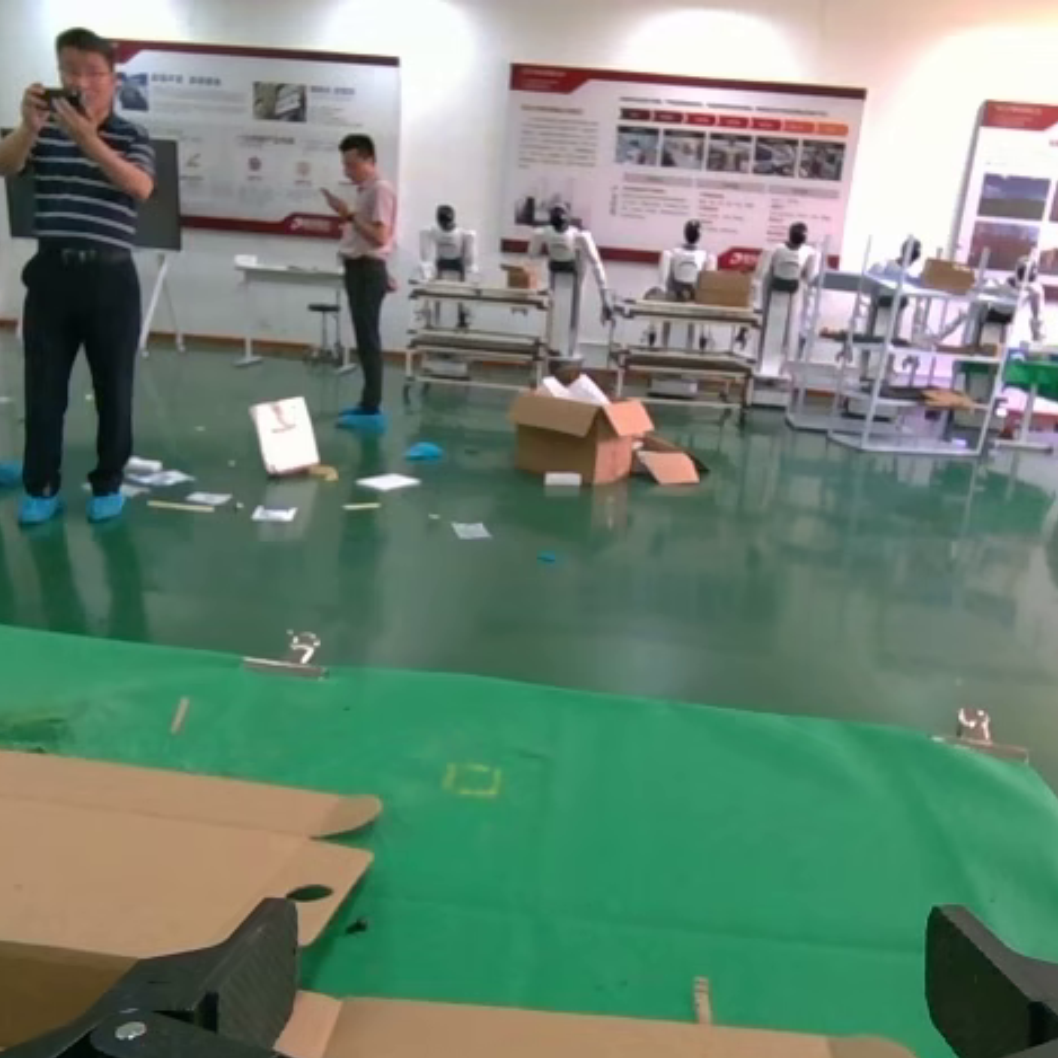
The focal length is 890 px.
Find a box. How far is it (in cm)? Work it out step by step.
Location: (562, 434)
Opposite edges: (517, 433), (632, 444)
Apparent size = sqrt((632 - 517)^2 + (444 - 433)^2) = 116 px
True size ≈ 58.6 cm
Distance = focal length * true size / apparent size = 890 * 58.6 / 116 = 449.6 cm
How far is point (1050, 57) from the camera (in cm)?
469.2
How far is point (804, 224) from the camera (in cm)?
538.3
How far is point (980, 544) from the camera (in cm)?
369.8
